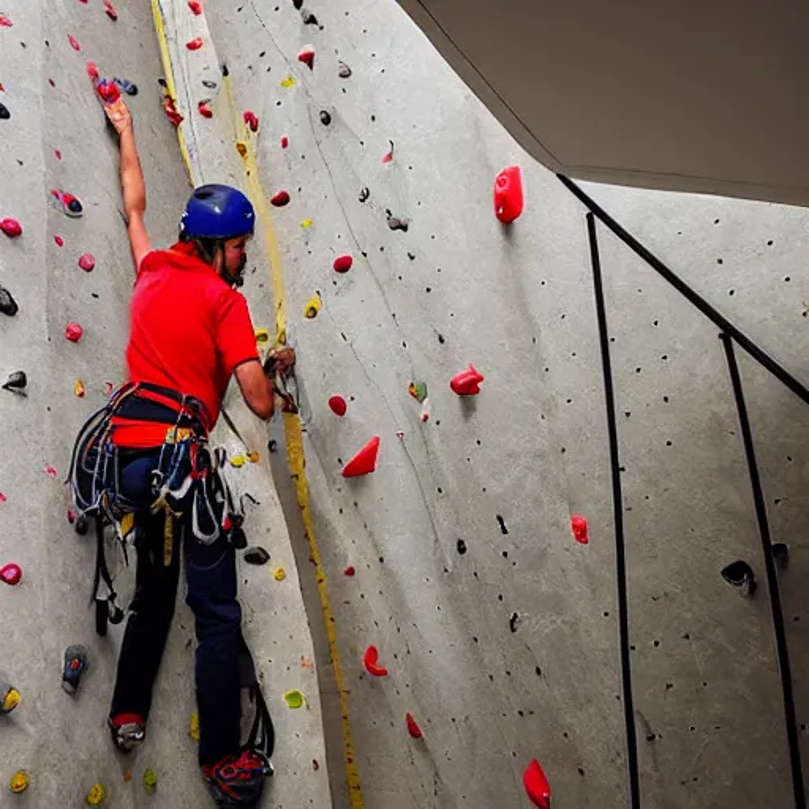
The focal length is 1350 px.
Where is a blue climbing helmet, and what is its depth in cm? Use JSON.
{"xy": [217, 214], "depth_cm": 416.5}
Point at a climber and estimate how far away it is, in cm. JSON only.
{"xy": [180, 460], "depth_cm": 403.4}
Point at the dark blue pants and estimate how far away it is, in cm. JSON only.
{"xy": [158, 621], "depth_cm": 424.9}
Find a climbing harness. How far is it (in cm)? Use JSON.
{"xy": [161, 468], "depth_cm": 402.5}
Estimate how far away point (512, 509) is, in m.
4.015
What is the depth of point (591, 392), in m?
3.784
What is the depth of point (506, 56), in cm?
273.3
